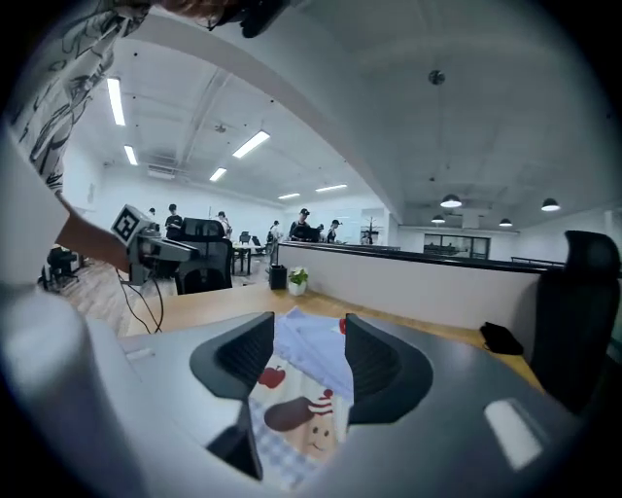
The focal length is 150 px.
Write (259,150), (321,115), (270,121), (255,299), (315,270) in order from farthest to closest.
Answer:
(259,150), (270,121), (321,115), (315,270), (255,299)

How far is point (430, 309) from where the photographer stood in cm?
45.2

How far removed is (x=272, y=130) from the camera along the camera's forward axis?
3001mm

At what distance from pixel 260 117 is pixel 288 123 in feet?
2.033

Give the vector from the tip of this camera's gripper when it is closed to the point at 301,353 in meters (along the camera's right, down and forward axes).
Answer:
(-0.017, 0.224, 0.210)

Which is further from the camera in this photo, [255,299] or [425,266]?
[255,299]

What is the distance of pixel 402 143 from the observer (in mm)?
2739

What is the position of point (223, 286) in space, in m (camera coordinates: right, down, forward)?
(-0.709, 0.350, 1.054)

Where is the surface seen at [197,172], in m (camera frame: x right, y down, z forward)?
(-4.246, -2.636, 4.381)

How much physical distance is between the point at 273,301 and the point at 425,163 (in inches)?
194.51

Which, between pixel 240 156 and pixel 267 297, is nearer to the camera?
pixel 267 297

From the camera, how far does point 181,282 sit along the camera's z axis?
78.7cm

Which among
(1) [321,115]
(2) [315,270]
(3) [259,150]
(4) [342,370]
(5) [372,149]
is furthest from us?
(3) [259,150]

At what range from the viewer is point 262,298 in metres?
0.646

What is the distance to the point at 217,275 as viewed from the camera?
40.61 inches

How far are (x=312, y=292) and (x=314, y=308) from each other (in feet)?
0.631

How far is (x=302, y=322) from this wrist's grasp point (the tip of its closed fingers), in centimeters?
42.0

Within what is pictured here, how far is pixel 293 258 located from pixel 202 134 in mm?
4427

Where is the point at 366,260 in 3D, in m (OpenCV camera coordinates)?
(0.247, 0.076, 0.625)

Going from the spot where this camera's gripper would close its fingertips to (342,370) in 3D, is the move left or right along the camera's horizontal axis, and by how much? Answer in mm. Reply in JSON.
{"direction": "right", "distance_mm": 77}

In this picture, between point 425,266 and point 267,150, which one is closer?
point 425,266

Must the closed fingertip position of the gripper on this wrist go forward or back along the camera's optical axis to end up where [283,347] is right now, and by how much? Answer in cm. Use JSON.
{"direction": "forward", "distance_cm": 22.4}

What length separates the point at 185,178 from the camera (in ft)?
13.335

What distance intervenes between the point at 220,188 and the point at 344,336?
21.658 feet

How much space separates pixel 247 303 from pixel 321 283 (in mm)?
386

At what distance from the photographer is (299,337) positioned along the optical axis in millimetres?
384

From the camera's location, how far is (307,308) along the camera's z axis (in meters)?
0.587
